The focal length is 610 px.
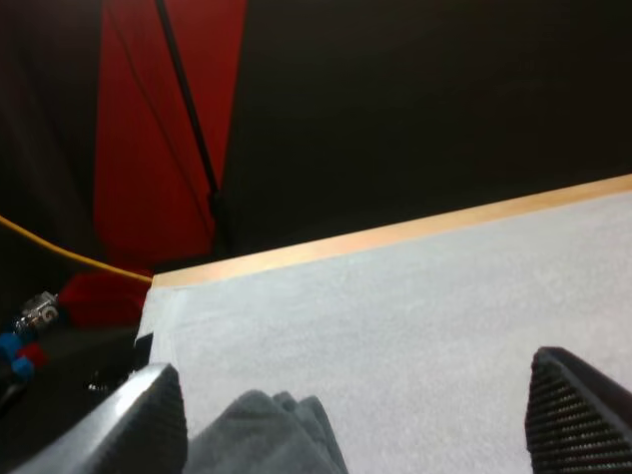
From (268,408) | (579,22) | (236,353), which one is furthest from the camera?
(579,22)

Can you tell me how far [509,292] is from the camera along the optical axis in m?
0.761

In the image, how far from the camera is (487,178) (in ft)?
4.855

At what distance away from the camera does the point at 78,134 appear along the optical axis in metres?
1.407

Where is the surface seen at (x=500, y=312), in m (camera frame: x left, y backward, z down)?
(-0.223, -0.732, 0.092)

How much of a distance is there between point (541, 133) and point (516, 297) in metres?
0.792

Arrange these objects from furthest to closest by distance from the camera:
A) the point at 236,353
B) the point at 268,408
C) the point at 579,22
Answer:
the point at 579,22, the point at 236,353, the point at 268,408

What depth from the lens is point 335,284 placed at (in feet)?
2.780

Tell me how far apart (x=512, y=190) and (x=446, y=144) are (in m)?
0.213

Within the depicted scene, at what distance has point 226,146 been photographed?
1449mm

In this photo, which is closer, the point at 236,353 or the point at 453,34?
the point at 236,353

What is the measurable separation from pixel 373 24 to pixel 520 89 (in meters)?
0.362

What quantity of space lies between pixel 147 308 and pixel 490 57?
0.908m

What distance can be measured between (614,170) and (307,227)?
762mm

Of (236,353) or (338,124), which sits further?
(338,124)

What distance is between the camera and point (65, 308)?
4.424ft

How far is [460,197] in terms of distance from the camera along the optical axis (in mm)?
1504

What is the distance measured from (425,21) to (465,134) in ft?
0.918

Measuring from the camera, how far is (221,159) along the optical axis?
146.5cm

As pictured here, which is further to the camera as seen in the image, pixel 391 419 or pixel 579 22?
pixel 579 22

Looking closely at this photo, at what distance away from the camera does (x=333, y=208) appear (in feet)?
4.991

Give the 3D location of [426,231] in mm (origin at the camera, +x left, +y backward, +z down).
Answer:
(-169, -926, -9)

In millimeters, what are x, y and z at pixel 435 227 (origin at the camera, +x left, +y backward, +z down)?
(-184, -933, -15)
